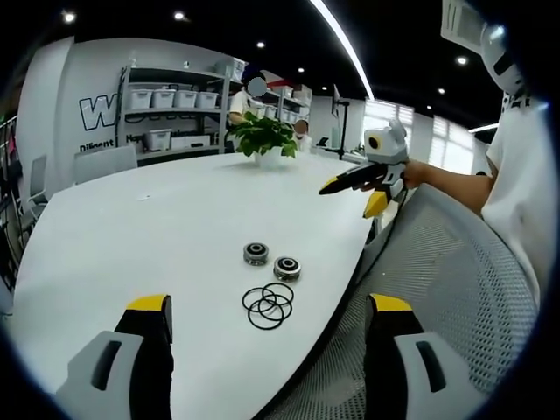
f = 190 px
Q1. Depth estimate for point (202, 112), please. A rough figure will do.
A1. I'd say 214 cm.

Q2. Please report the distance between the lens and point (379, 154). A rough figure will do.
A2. About 29 cm.

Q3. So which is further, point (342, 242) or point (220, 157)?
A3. It's point (220, 157).

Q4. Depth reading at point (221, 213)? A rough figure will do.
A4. I'd estimate 44 cm.

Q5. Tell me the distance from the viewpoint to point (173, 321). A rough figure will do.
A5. About 17 cm from the camera.

